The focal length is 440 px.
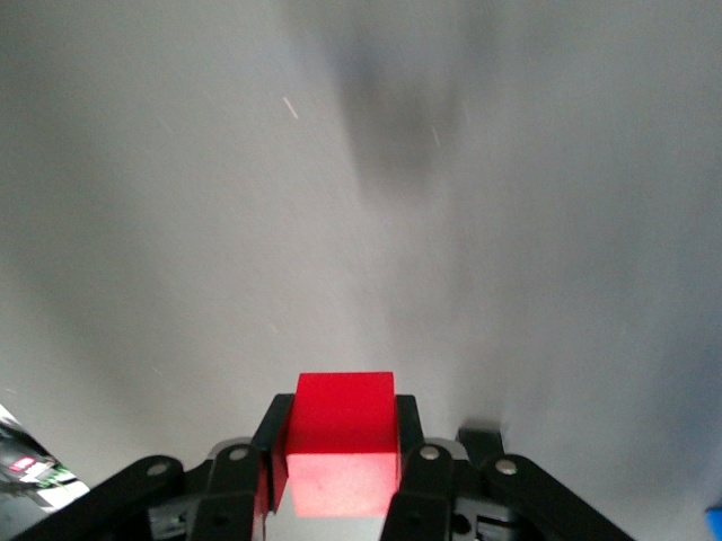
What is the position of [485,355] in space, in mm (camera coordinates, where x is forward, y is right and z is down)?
(288, 80, 55)

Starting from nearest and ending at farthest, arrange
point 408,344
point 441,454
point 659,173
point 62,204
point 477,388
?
point 441,454, point 659,173, point 62,204, point 408,344, point 477,388

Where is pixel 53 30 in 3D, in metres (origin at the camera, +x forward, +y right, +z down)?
(0.185, -0.133, -0.103)

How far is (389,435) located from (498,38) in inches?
6.33

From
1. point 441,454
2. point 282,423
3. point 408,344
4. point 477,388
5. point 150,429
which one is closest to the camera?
point 441,454

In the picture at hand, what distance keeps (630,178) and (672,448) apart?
0.811ft

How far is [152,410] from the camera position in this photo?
343mm

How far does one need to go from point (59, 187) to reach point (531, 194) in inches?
9.70

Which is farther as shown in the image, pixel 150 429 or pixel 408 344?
pixel 150 429

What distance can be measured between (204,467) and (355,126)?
0.153m

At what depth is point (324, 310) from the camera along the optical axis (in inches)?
10.68

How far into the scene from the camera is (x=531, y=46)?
18.0cm

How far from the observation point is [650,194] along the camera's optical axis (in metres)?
0.215

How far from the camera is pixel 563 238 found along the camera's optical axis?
0.764 feet

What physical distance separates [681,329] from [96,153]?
346mm

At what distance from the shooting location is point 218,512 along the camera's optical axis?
0.291 ft

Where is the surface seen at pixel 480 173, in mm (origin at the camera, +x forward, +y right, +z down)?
(214, 57, -49)

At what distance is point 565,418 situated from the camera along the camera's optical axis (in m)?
0.324

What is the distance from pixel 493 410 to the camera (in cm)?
32.2

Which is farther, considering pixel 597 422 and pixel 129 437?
pixel 129 437

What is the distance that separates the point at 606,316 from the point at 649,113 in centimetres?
12.2

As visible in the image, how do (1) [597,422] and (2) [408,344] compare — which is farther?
(1) [597,422]

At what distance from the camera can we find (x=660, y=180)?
0.693 feet
